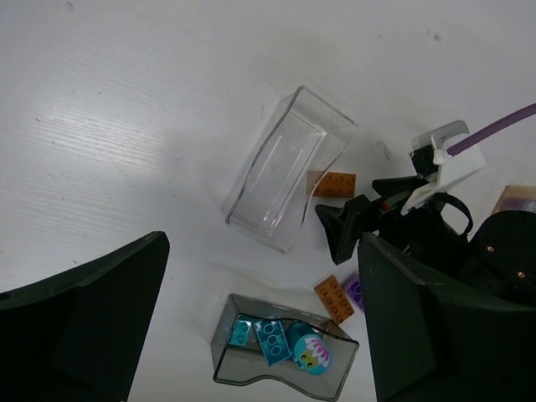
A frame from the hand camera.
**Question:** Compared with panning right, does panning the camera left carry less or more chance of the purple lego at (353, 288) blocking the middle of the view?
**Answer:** less

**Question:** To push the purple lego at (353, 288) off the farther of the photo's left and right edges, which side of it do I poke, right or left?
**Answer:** right

